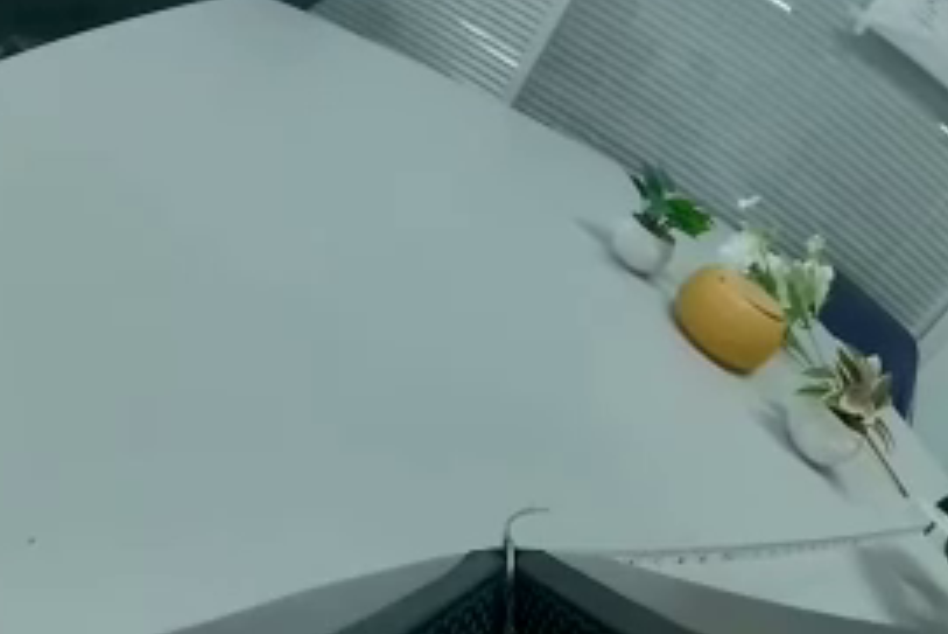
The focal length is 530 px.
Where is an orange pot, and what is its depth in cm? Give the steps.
Pixel: (729, 313)
Edge pixels: (691, 277), (770, 356)
Span in the image = √((770 − 691)² + (356 − 277)²) = 112 px
Physical span ≈ 9.6 cm
Distance from the camera = focal length × physical span ÷ span in the image = 530 × 9.6 ÷ 112 = 45.4 cm
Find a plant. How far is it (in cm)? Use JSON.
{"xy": [666, 211], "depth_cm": 49.0}
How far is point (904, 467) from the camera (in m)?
0.473
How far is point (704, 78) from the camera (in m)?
1.036
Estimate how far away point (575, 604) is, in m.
0.084
